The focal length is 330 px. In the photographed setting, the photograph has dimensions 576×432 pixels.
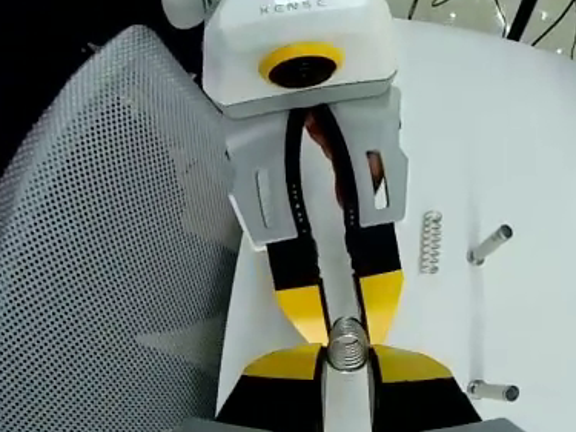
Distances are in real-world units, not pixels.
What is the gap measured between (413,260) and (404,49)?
31.2cm

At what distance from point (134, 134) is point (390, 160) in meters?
0.170

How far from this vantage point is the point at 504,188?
28.2cm

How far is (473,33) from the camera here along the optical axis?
409mm

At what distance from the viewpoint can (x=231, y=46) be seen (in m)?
0.087

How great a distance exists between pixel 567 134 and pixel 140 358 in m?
0.535

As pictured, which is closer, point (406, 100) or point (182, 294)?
point (182, 294)

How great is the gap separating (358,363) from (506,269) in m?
0.211

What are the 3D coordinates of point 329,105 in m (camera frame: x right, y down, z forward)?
(0.017, -0.048, 0.136)

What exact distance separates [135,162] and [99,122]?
4.0 cm

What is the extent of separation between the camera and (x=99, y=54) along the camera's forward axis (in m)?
0.168

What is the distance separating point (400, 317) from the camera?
236 mm

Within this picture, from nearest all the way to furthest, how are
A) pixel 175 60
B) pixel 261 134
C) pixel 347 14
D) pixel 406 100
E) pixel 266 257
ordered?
pixel 347 14
pixel 261 134
pixel 175 60
pixel 266 257
pixel 406 100

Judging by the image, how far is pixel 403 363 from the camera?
0.093 metres

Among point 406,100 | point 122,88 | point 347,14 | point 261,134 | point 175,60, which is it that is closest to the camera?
point 347,14

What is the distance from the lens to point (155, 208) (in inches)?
8.85

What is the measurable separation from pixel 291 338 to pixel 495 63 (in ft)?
1.516

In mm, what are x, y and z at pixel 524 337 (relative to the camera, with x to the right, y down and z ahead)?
(199, 106, 210)

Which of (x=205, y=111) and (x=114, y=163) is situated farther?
(x=205, y=111)

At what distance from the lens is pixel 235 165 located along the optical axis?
14.4 centimetres

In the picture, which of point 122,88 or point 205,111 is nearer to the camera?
point 122,88

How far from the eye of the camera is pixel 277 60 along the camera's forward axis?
89 millimetres

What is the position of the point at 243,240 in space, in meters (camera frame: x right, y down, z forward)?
(-0.039, 0.021, 0.279)
